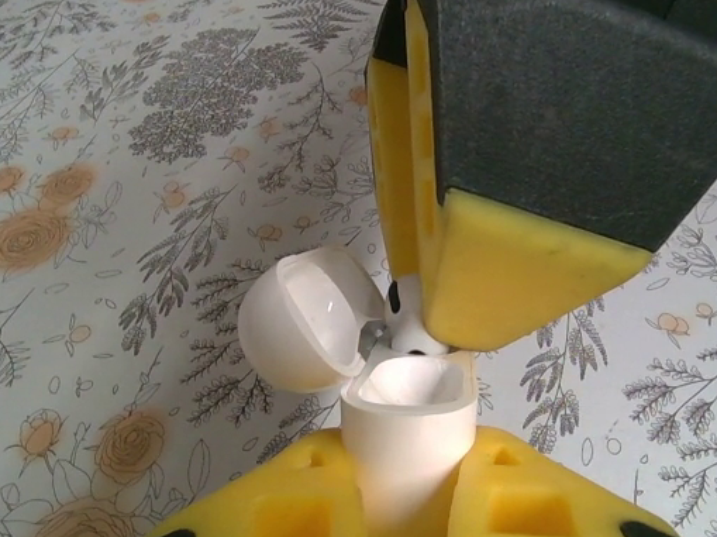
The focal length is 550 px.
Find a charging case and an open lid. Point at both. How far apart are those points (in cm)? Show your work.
Charging case: pixel (406, 467), depth: about 7.6 cm
Open lid: pixel (300, 319), depth: about 7.7 cm
Offset across the image: about 2.5 cm
Depth offset = 7.7 - 7.6 = 0.1 cm
Total distance = sqrt(offset across the image^2 + depth offset^2) = sqrt(2.5^2 + 0.1^2) = 2.5 cm
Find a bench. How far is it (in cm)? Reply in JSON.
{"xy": [110, 136], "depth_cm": 34.2}
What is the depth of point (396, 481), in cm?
7.7
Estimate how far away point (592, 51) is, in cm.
7.7
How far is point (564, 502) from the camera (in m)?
0.068
